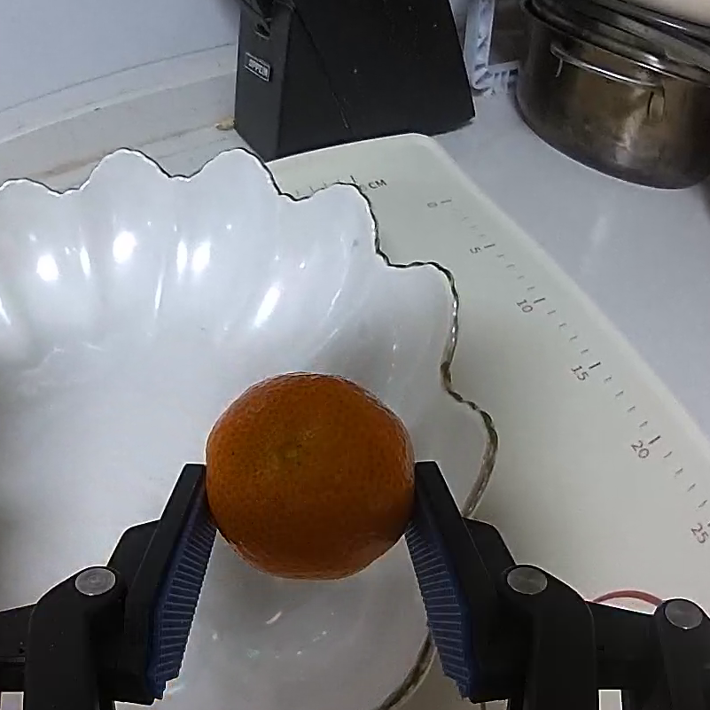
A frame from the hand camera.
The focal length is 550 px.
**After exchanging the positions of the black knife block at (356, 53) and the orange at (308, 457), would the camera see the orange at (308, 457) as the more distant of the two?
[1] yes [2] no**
[1]

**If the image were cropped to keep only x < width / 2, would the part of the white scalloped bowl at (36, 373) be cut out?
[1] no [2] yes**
[1]

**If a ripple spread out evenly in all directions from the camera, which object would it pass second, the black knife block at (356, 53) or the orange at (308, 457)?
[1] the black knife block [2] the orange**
[1]

